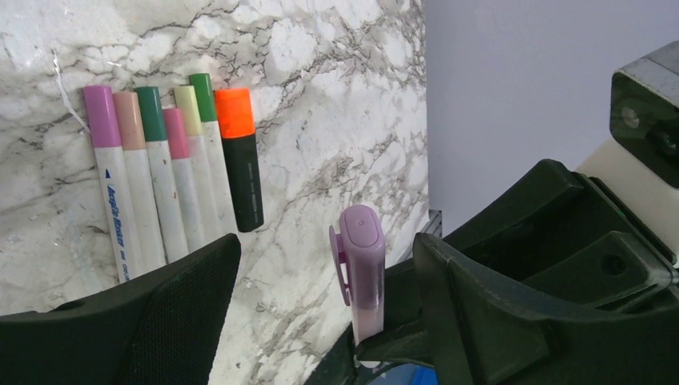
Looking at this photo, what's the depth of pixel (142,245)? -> 7.6 in.
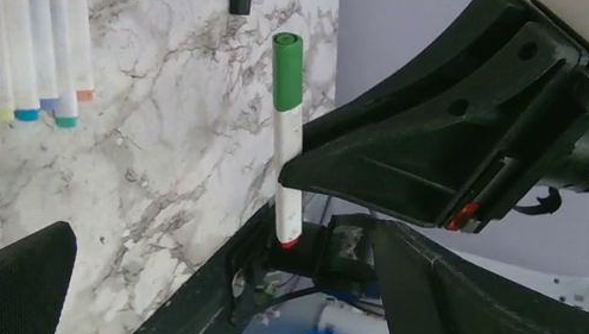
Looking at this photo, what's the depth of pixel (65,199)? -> 11.6 in.
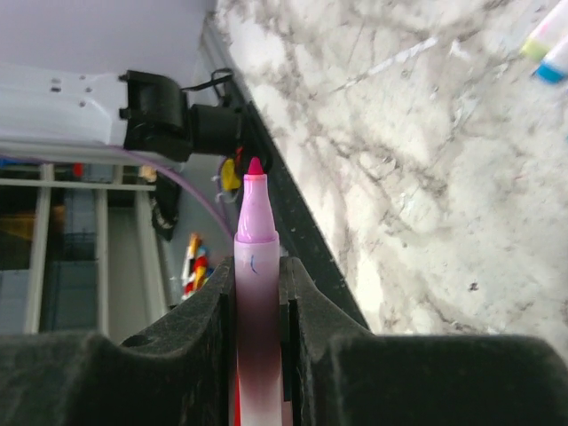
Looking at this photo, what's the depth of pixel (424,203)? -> 9.3 in.
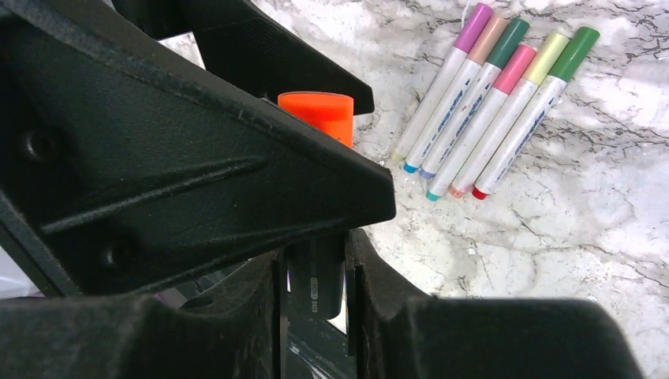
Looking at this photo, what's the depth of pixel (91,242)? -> 3.2 in.
